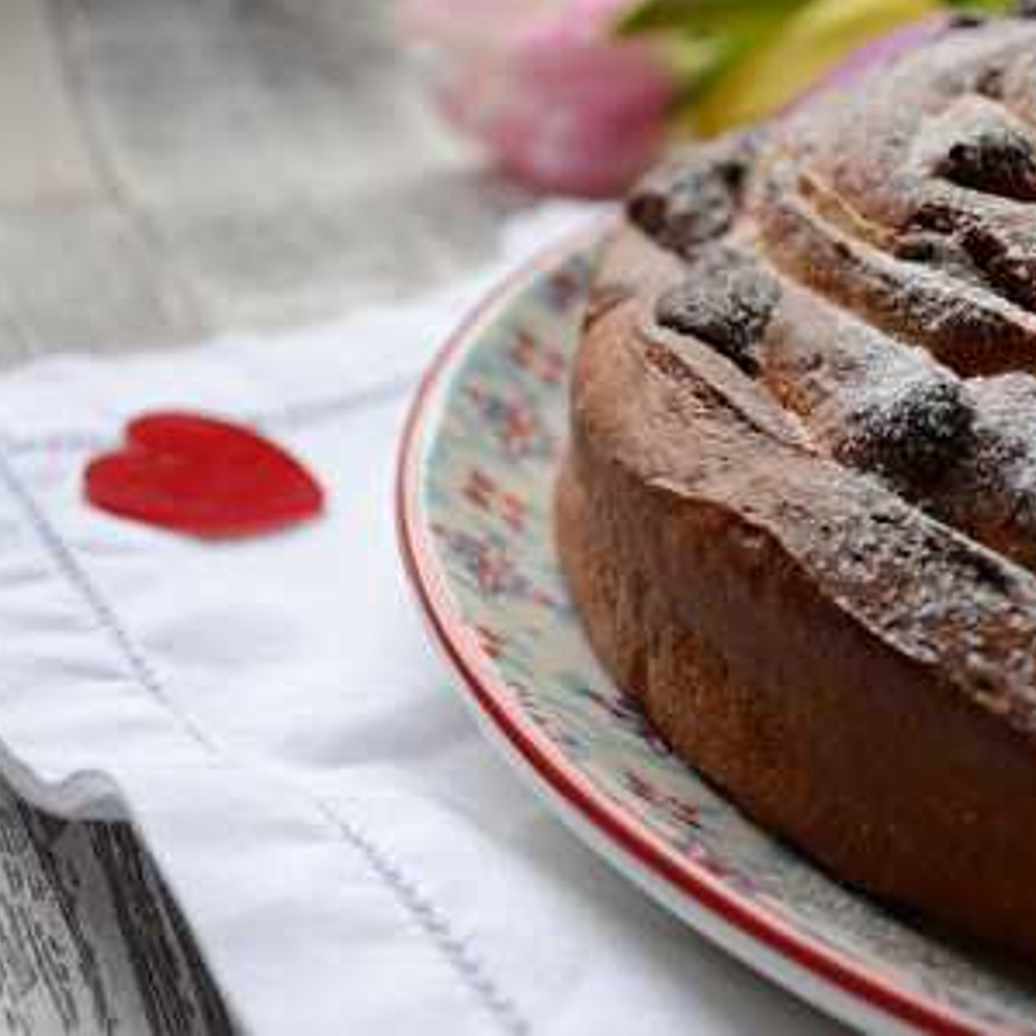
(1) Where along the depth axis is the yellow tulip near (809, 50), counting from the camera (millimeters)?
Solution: about 668 mm
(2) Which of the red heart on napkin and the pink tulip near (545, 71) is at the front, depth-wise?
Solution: the red heart on napkin
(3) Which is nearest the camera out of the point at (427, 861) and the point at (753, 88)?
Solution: the point at (427, 861)
